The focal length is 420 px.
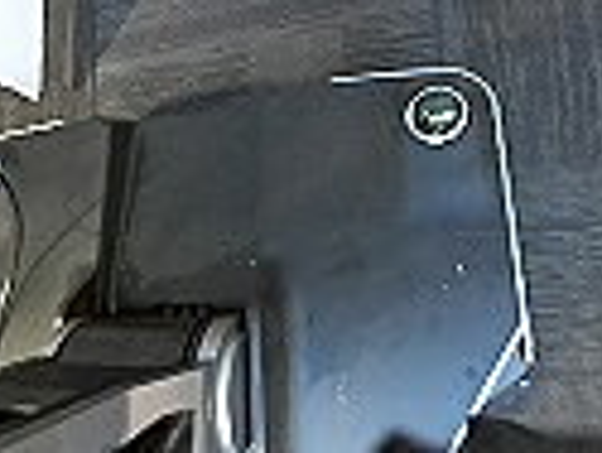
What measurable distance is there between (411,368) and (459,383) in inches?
1.55

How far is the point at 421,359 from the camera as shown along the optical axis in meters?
0.373

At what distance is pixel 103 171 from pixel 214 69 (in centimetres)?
36.0

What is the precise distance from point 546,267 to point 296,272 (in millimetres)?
419

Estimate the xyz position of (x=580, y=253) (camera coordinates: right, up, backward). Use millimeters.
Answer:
(391, -38, -626)

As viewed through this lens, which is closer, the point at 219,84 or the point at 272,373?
the point at 272,373

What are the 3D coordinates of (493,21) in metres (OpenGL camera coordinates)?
(0.295, 0.315, -0.676)

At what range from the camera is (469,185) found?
1.300 ft

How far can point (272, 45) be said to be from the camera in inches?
29.16

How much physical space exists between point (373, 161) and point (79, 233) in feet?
1.112

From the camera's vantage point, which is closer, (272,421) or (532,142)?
(272,421)

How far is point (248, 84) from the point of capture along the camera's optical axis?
74.2cm

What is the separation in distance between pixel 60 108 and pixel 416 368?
81.6cm

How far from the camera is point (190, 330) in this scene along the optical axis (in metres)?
0.348

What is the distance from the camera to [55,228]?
476 mm

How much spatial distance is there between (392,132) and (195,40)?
518 millimetres

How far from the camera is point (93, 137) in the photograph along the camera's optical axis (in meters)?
0.494

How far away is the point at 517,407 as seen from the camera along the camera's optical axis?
0.631m

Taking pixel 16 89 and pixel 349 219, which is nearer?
pixel 349 219

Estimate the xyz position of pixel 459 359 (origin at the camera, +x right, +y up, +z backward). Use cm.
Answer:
(13.4, -11.2, -36.8)

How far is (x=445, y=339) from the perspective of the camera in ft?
1.224
